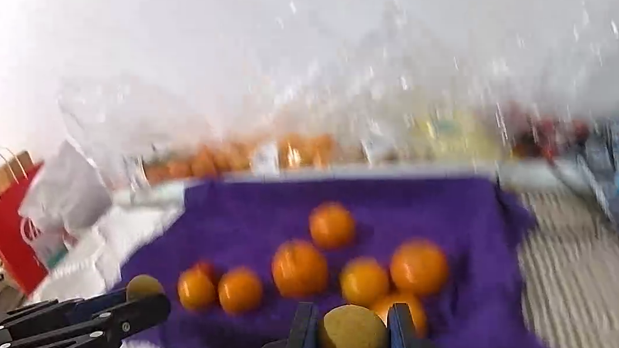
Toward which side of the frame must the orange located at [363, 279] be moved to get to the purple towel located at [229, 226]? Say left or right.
left
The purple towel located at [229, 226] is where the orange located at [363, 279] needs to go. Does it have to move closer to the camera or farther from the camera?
farther
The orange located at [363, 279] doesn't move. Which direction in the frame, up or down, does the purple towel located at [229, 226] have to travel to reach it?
down
